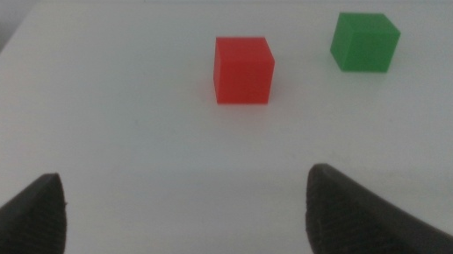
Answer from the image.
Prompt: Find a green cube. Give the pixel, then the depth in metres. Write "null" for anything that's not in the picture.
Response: (365,42), 0.427 m

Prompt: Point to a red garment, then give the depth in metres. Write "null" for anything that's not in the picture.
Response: null

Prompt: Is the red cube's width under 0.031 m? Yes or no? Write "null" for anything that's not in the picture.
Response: no

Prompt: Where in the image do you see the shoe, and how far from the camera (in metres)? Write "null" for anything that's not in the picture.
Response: null

